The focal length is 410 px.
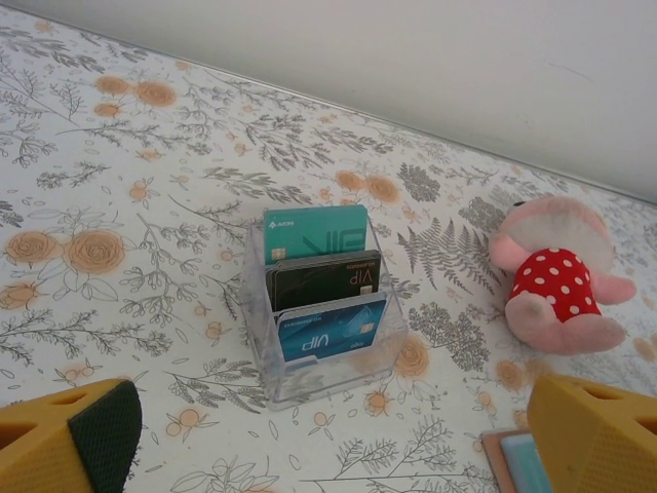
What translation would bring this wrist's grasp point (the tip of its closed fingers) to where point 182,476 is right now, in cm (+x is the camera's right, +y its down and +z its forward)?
(-8.8, 10.4, 14.8)

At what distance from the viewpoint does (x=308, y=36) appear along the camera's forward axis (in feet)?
1.68

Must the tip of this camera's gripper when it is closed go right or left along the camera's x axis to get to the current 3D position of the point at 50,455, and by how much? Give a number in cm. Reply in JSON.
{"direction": "left", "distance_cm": 4.8}

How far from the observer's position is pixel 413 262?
16.19 inches

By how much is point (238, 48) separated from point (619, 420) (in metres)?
0.56

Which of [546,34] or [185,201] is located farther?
[546,34]

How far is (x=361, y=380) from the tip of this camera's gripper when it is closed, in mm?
229

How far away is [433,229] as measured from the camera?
452 mm

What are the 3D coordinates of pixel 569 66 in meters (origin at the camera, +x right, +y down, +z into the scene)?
(0.336, -0.248, 0.549)

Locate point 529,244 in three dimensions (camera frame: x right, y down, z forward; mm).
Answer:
(213, -2, 417)

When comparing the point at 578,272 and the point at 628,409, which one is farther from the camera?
the point at 578,272

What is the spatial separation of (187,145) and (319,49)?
0.794ft

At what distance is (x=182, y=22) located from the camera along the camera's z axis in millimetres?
496

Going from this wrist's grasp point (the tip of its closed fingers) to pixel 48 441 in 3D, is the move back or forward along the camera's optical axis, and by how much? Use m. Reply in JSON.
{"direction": "back", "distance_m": 0.027}

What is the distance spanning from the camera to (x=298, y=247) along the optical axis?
0.30m

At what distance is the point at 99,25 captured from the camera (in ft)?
1.63

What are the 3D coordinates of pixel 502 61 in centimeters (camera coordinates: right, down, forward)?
(24.1, -25.1, 54.2)

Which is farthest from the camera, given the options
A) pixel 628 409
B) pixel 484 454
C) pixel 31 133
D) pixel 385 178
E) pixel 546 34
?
pixel 546 34

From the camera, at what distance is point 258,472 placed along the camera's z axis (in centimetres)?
25.7

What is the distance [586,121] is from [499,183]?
0.21 m

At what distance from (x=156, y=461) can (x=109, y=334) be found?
89 mm

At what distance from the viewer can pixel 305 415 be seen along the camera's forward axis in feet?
0.94

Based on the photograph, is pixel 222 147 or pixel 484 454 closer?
pixel 484 454

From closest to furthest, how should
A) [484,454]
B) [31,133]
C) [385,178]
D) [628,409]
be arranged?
[628,409] < [484,454] < [31,133] < [385,178]

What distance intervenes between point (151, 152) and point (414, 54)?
0.36 meters

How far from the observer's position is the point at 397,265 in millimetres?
402
